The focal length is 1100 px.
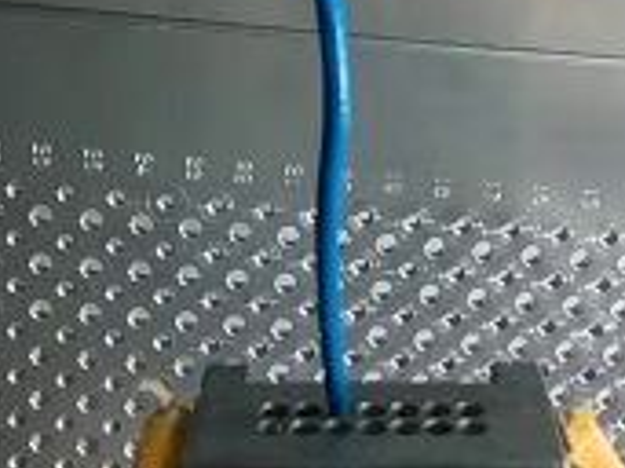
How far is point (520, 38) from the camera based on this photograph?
16.75 inches

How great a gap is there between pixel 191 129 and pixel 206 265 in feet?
0.182

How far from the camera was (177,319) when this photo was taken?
45.9cm

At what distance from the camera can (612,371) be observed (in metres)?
0.459

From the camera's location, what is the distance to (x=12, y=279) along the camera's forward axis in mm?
456

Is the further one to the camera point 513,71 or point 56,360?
point 56,360

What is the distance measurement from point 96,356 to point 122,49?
0.129 meters

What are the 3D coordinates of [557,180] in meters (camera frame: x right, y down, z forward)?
(0.098, -0.021, 0.439)

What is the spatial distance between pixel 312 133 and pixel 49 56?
0.345 feet

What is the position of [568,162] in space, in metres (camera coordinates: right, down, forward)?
(0.102, -0.028, 0.437)

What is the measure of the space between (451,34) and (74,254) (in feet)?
0.572

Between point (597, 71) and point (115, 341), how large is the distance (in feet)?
0.737

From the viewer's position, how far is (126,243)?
451 millimetres

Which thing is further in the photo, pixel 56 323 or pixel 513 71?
pixel 56 323

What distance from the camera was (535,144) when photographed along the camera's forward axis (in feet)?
1.429

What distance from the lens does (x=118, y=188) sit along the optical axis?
44.5 centimetres

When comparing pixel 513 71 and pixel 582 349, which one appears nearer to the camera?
pixel 513 71

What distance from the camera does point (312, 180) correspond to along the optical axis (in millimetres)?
441

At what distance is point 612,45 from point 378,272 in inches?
5.01

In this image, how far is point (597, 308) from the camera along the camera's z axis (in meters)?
0.452

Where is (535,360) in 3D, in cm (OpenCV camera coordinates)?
(9.4, 5.3, 46.0)
